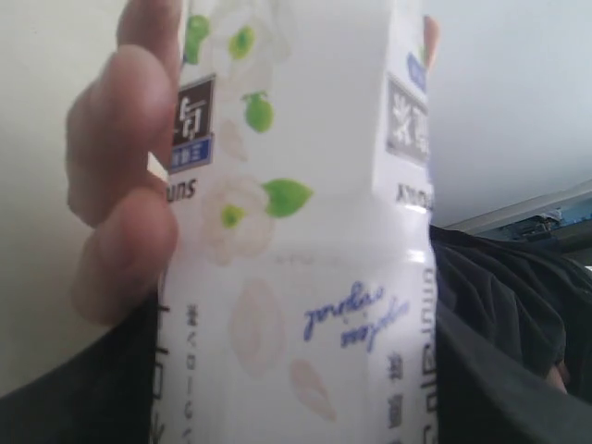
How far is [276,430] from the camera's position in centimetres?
7.9

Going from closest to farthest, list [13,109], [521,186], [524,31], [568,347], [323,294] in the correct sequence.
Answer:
[323,294] < [13,109] < [568,347] < [524,31] < [521,186]

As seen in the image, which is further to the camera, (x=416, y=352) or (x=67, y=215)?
(x=67, y=215)

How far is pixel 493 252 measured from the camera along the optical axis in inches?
18.93

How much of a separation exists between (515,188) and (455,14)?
0.54m

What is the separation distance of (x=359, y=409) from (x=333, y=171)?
0.04m

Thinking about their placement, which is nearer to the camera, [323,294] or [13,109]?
[323,294]

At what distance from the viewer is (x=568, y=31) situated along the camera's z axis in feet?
1.90

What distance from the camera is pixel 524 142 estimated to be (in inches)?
31.32

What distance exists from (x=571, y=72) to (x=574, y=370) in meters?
0.42

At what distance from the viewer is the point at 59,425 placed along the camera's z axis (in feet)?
0.20

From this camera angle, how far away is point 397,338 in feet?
0.27

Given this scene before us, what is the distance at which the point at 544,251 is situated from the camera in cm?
50.3

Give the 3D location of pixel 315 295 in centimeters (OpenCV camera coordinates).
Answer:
(0.4, 1.6, 8.0)

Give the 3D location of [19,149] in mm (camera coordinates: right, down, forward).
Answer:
(-94, -18, 158)

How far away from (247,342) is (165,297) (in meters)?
0.02

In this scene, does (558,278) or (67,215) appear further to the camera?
(558,278)

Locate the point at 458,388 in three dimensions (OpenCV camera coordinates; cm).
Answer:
(3.0, 3.5, 8.5)

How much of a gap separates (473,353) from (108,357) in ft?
0.22

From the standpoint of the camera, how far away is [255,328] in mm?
82

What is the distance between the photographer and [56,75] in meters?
0.18

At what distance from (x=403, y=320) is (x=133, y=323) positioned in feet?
0.18

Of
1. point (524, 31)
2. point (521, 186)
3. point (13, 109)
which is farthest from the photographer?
point (521, 186)
